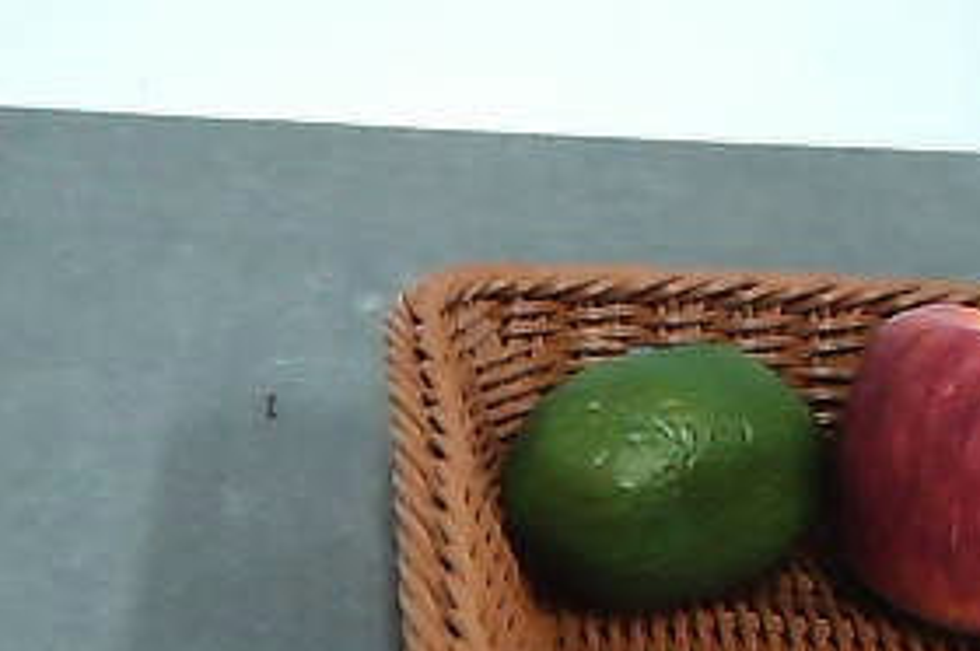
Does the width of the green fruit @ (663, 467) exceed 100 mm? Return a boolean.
false

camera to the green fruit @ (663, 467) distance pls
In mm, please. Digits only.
336

